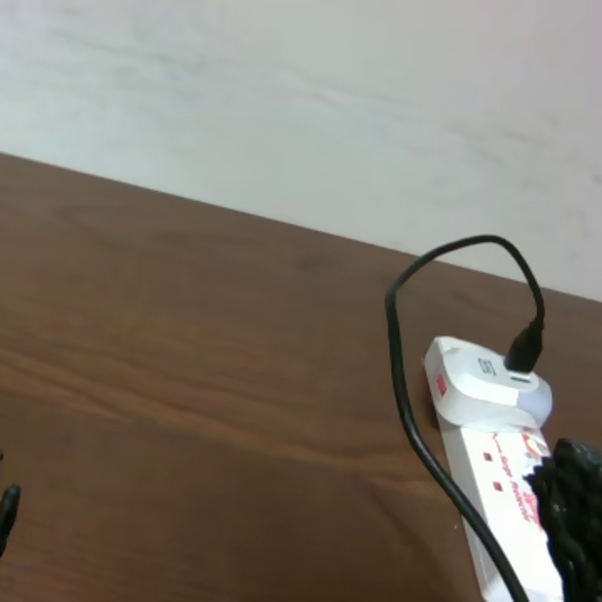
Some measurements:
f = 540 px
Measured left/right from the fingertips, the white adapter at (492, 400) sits 13.9 cm to the right.
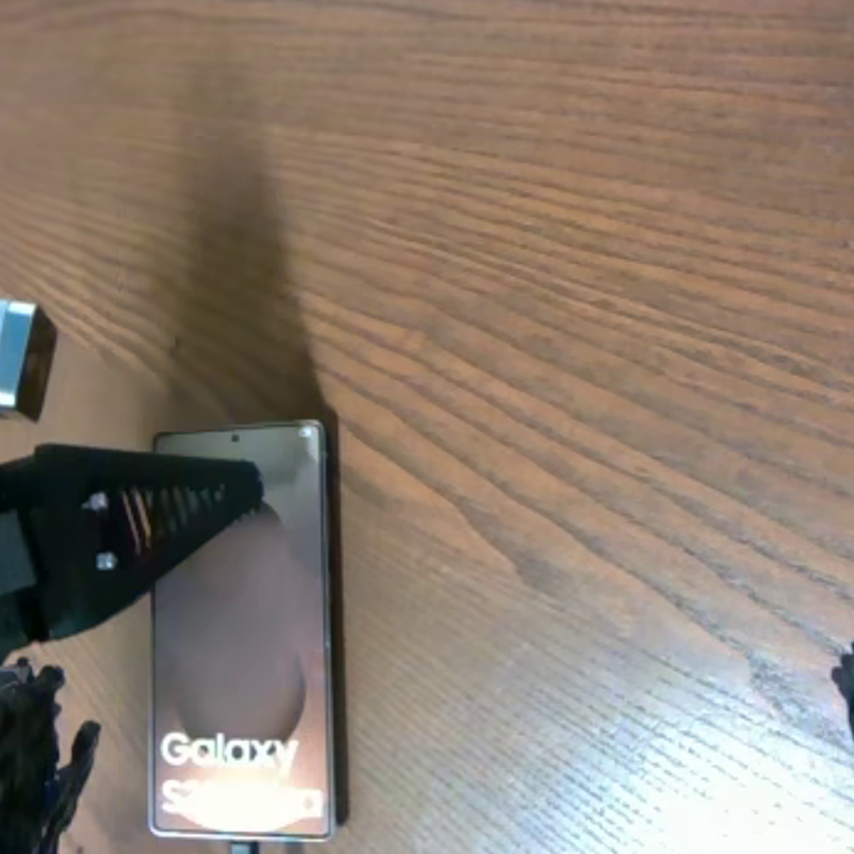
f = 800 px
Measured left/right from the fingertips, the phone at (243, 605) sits 7.7 cm to the left.
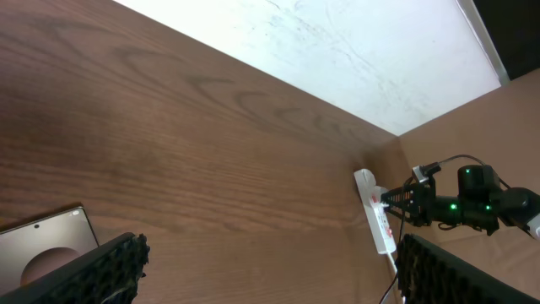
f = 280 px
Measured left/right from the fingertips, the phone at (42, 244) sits 20.4 cm to the left.
